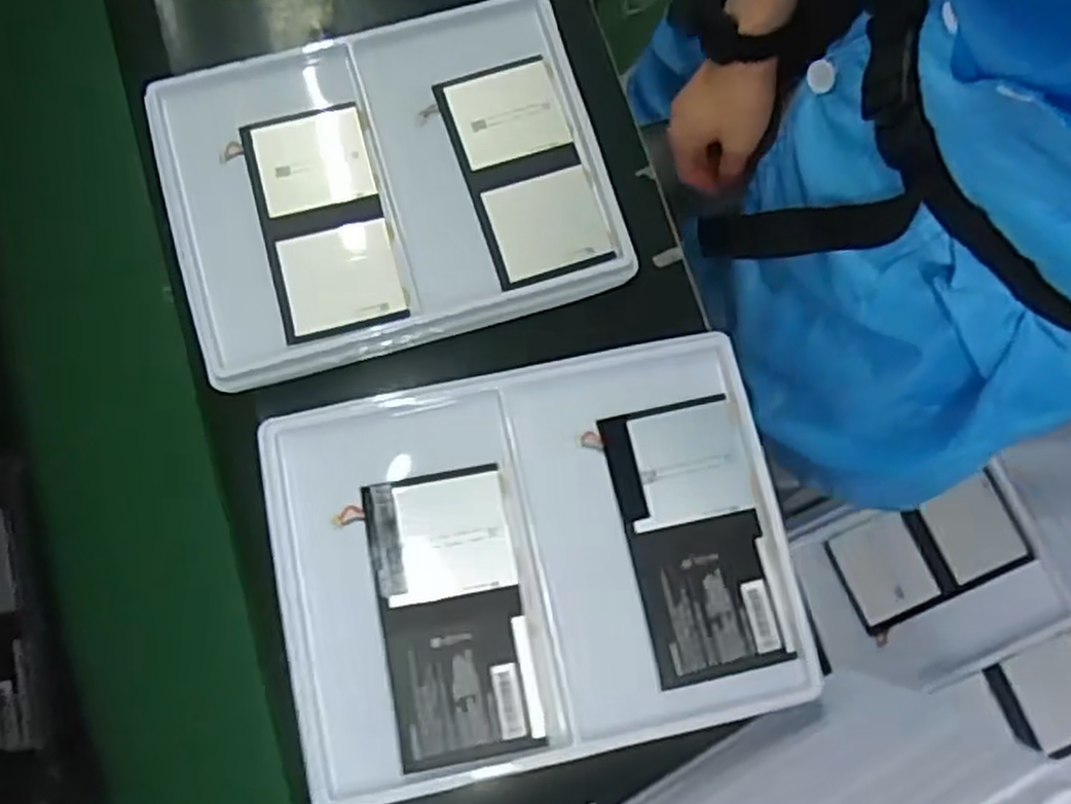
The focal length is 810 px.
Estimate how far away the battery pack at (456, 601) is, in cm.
51.5
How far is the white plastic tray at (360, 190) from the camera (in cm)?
61.1
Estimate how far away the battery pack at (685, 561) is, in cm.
53.3
